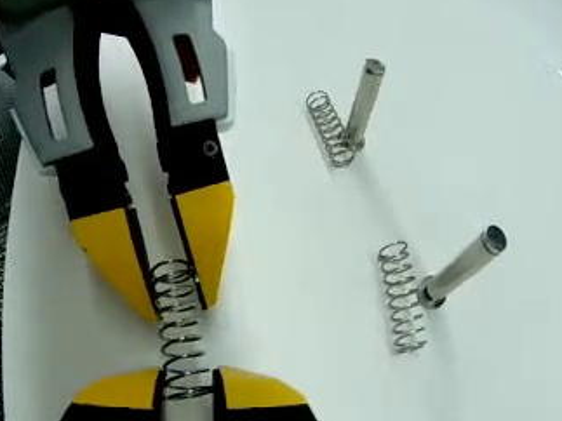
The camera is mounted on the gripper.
- In this picture, how far from the camera is the spring at (176, 331)?
- 15.0 centimeters.
- Looking at this photo, what's the depth of the spot at (21, 345)?
- 13.2 centimeters.
- How far away from the viewer does the spot at (234, 378) sit?
- 10.4 centimeters.
- The spot at (178, 314) vs the spot at (159, 35): how much deeper into the scene is the first?
- 4.1 centimeters.
- Depth to the spot at (357, 282), please.
- 17.4 centimeters.
- What's the camera depth reading for the spot at (194, 394)?
- 13.5 centimeters.
- Say whether the spot at (251, 91) is located less than 9.6 centimeters from the camera that shot this. Write 1 for yes and 0 for no.
- 0
- What's the length of the vector from the spring at (176, 331) to the spot at (178, 314)?
- 0.8 centimeters.
